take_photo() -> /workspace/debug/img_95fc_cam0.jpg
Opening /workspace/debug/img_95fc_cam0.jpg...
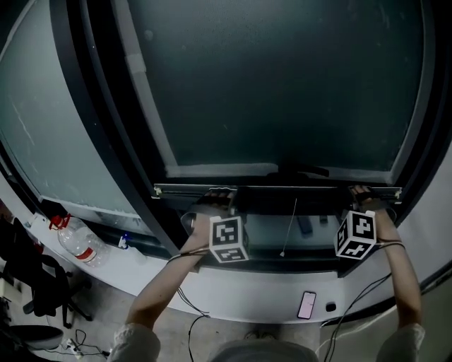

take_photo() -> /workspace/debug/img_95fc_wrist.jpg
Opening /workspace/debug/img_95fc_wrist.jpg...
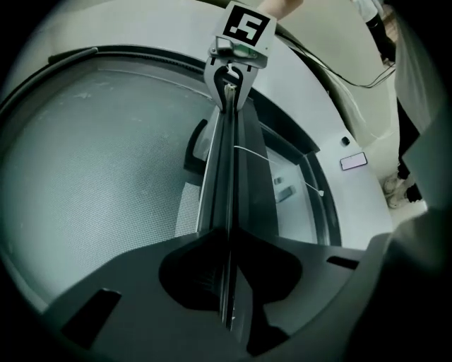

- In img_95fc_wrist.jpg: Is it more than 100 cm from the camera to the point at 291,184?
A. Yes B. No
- B
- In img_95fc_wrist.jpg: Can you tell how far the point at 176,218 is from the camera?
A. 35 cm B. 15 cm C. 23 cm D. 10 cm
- B
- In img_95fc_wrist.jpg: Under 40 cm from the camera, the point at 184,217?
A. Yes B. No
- A
